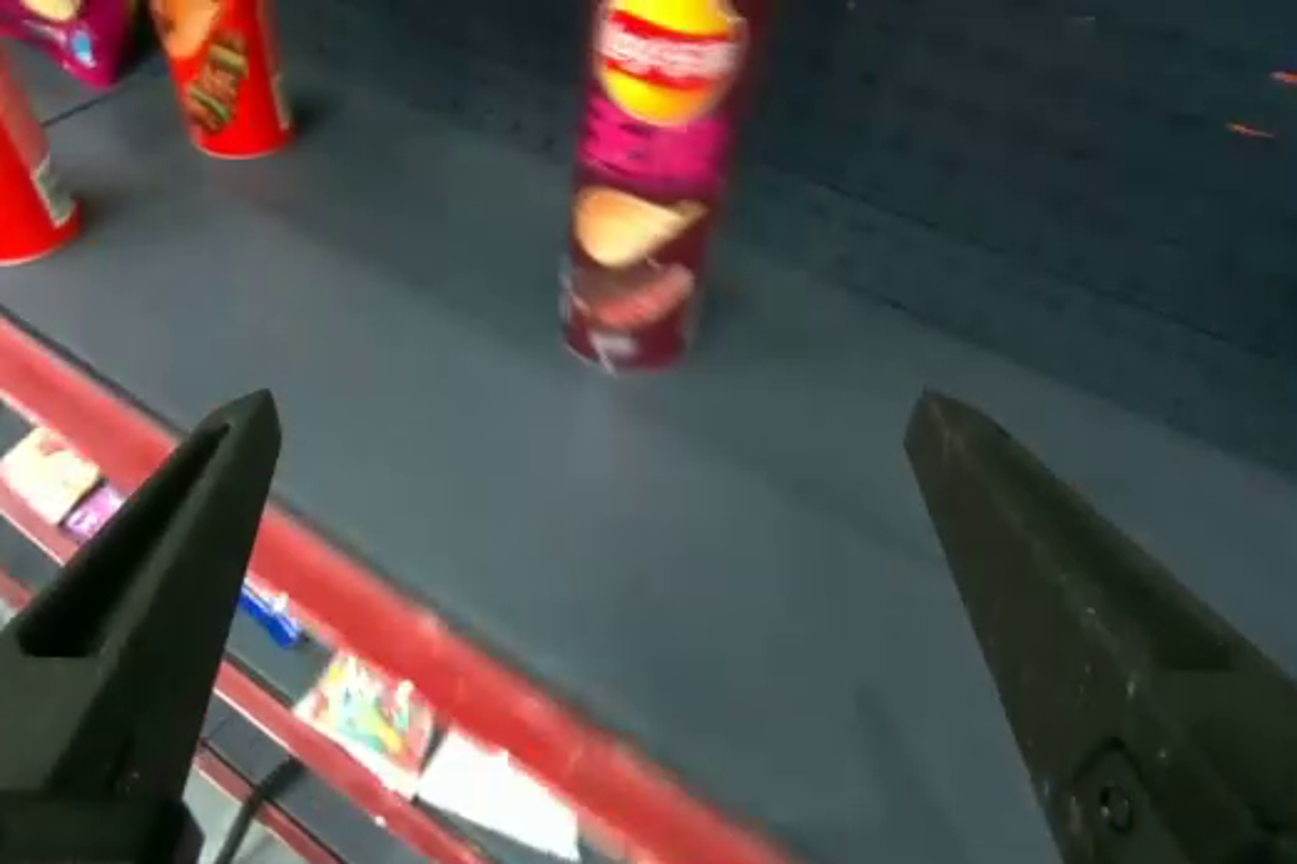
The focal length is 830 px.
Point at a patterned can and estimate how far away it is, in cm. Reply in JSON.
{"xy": [668, 41], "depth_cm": 27.7}
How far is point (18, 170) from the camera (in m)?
0.41
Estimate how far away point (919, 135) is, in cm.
40.1
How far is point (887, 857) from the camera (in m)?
0.28
